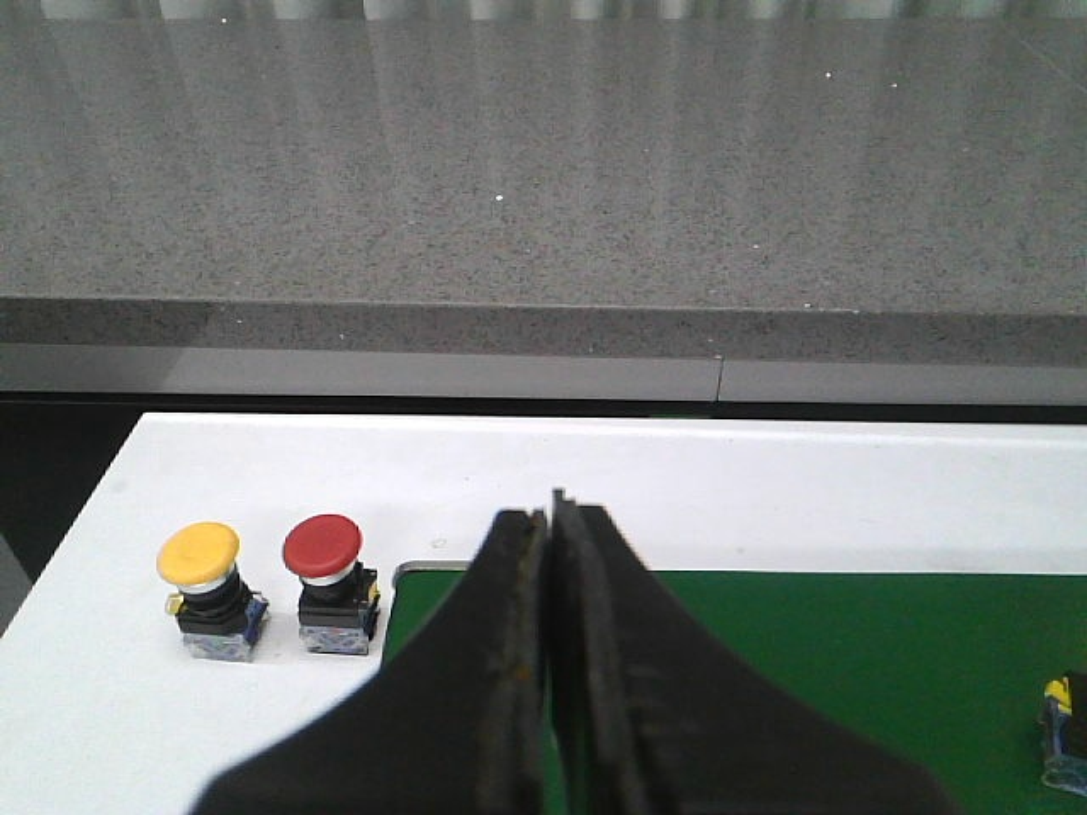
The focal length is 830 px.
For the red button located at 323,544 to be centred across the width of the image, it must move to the right.
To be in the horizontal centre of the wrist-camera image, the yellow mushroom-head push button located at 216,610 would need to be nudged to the right.
